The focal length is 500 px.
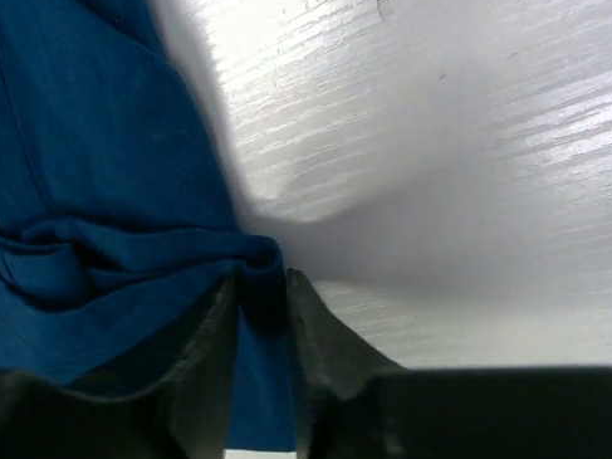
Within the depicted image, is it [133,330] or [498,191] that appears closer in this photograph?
[498,191]

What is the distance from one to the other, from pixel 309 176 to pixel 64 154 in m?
0.076

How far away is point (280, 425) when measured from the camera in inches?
6.53

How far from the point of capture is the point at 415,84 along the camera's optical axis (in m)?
0.124

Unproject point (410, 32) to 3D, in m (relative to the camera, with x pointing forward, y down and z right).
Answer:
(0.119, -0.047, 0.025)

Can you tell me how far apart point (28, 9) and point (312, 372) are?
12.6 centimetres

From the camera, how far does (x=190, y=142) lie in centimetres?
14.0

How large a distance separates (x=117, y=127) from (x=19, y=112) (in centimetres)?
3.7

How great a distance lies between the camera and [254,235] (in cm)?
14.7

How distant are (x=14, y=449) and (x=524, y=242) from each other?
12.9cm

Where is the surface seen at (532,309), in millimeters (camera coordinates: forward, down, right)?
(142, 22, 63)

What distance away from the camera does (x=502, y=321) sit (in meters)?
0.147

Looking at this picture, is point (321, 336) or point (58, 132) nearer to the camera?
point (321, 336)

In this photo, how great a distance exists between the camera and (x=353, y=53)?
12.4 centimetres

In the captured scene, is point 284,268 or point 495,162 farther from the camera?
point 284,268

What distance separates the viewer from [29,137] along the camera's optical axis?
0.151 metres

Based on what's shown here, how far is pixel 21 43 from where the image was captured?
0.451 feet

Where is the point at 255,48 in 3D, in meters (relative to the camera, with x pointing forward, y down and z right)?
(0.130, -0.048, -0.013)

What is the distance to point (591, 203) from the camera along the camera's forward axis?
0.126m

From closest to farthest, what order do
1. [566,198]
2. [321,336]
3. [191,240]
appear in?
1. [321,336]
2. [566,198]
3. [191,240]

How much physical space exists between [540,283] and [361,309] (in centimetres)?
5.2

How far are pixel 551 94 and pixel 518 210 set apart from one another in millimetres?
30

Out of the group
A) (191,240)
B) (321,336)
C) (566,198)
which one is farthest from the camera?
(191,240)
